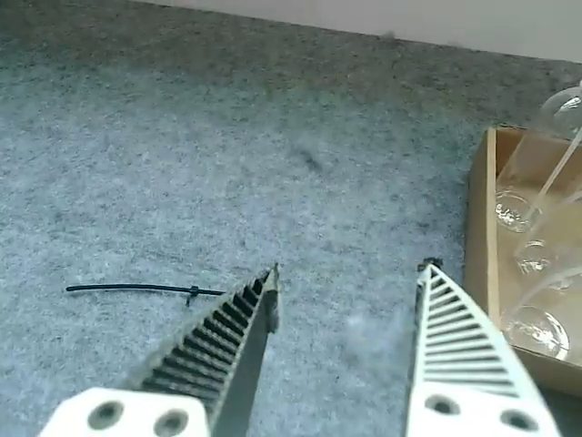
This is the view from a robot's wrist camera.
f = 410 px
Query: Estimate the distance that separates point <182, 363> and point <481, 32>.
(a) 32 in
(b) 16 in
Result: (b) 16 in
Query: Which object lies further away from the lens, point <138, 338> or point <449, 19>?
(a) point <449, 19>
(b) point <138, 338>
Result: (a) point <449, 19>
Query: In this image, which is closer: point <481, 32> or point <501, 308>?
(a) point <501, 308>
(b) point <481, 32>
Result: (a) point <501, 308>
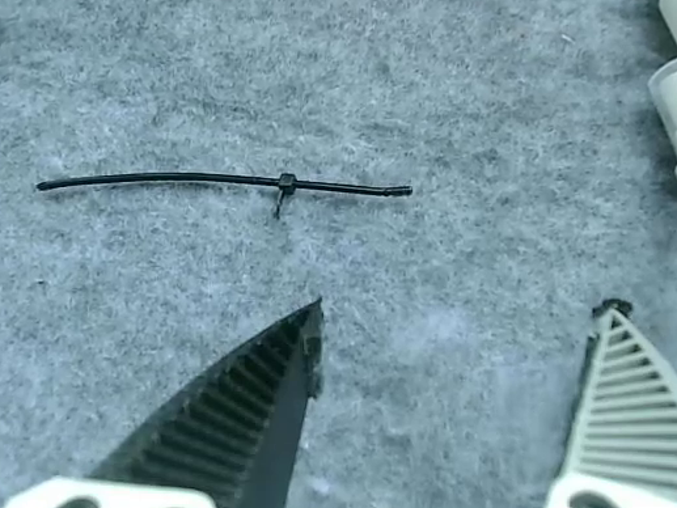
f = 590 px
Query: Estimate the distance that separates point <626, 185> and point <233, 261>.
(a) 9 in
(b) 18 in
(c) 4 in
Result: (c) 4 in
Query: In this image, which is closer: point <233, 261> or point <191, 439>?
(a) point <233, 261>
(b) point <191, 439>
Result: (b) point <191, 439>
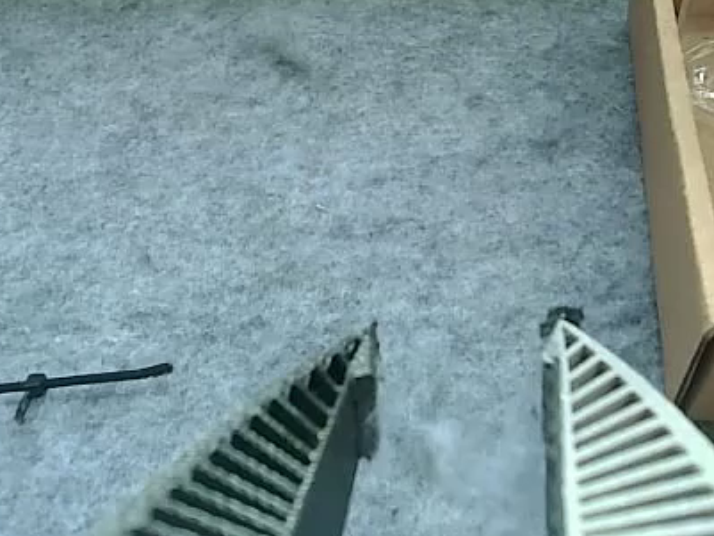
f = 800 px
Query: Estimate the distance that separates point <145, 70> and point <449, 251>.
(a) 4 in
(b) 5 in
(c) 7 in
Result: (b) 5 in
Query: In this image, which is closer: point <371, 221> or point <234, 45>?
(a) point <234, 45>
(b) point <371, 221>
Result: (b) point <371, 221>
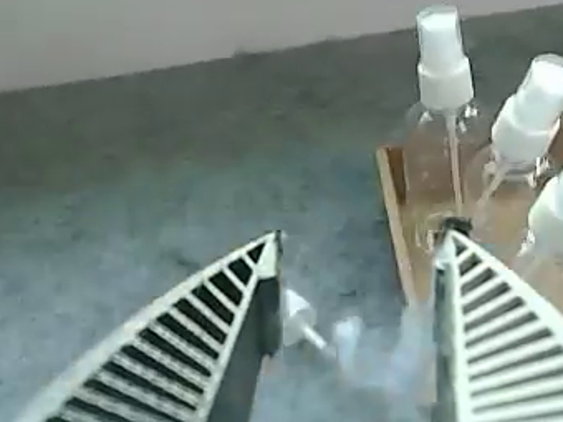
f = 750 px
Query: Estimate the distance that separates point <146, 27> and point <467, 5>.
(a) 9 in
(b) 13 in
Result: (a) 9 in
